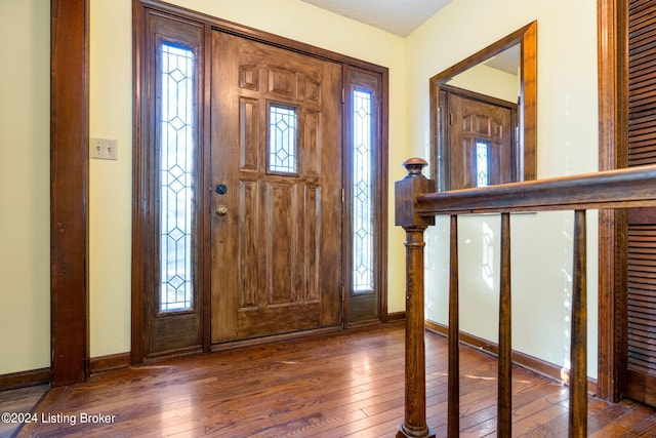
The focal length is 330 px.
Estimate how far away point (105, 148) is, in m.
1.807
